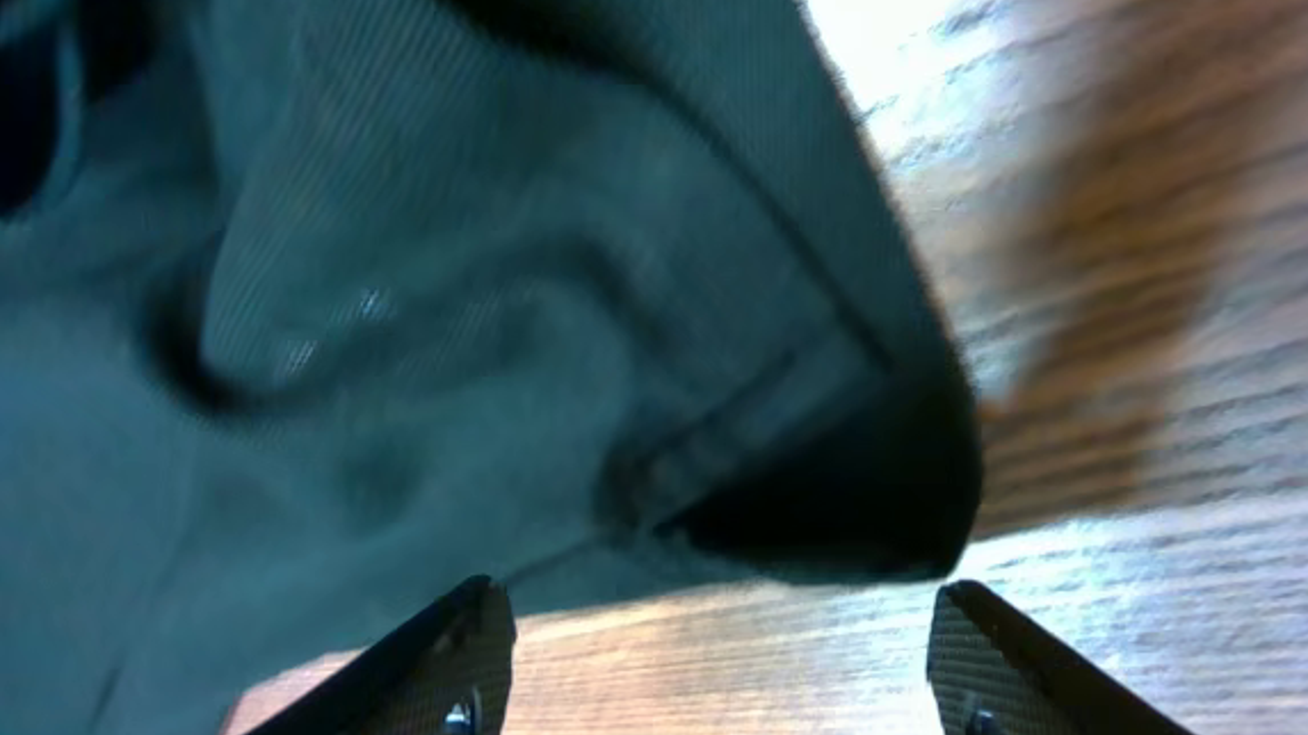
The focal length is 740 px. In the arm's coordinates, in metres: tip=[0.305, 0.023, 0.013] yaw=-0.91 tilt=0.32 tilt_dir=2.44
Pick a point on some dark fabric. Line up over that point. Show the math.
Dark fabric: pixel (464, 311)
Where the gripper would land: (764, 507)
Offset right in the picture: about -0.048 m
Offset up in the picture: about 0.027 m
Picture right, in the arm's axes = (cos(yaw), sin(yaw)) = (cos(-0.91), sin(-0.91)) = (0.614, -0.790)
Picture up, in the arm's axes = (-sin(yaw), cos(yaw)) = (0.790, 0.614)
Move = offset right * picture right + offset up * picture up = -0.048 * (0.614, -0.790) + 0.027 * (0.790, 0.614) = (-0.008, 0.054) m
New position = tip + move = (0.305, 0.023) + (-0.008, 0.054) = (0.297, 0.077) m
Length of the move = sqrt((-0.008)^2 + 0.054^2) = 0.055 m
Lined up to begin with (within 0.02 m)? 0.055 >= 0.02, so no
